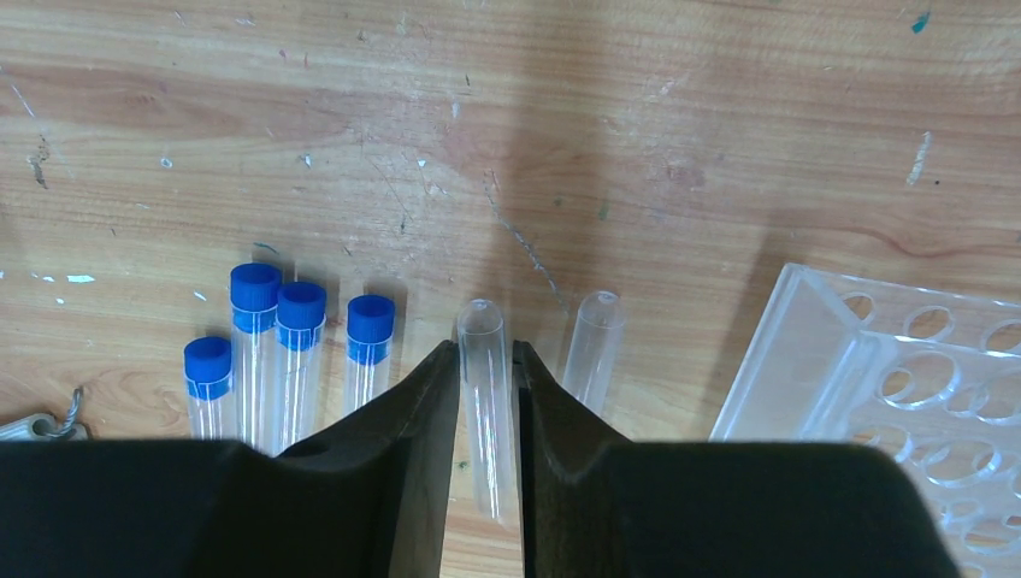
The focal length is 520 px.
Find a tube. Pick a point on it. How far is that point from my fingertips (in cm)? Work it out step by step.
Where the fingertips would meet: at (485, 354), depth: about 14.9 cm
Tube: at (370, 307), depth: about 14.2 cm
Forward = object depth - fingertip depth = 14.2 - 14.9 = -0.7 cm
Right of the fingertips: about -3.1 cm
Down from the fingertips: about -1.4 cm
Straight-line distance = sqrt(forward^2 + right^2 + down^2) = sqrt((-0.7)^2 + (-3.1)^2 + (-1.4)^2) = 3.5 cm
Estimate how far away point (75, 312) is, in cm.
16.2
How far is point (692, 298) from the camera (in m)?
0.14
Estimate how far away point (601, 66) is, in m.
0.11
